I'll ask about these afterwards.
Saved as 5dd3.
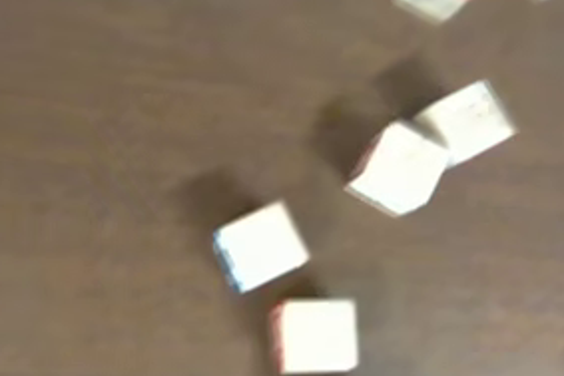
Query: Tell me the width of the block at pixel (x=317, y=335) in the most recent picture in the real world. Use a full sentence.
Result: Width-wise, the block at pixel (x=317, y=335) in the most recent picture comes in at 38 millimetres.
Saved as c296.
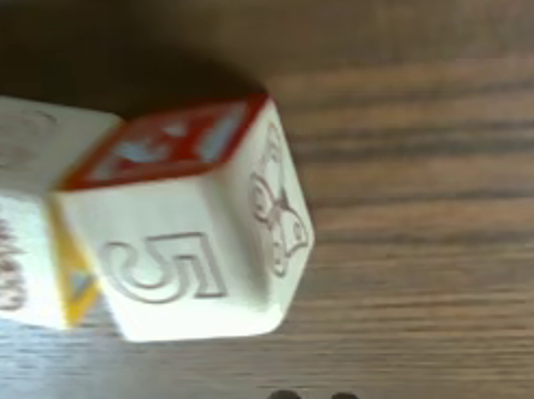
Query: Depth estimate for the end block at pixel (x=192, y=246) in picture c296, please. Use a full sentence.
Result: The camera is separated from the end block at pixel (x=192, y=246) in picture c296 by 107 millimetres.
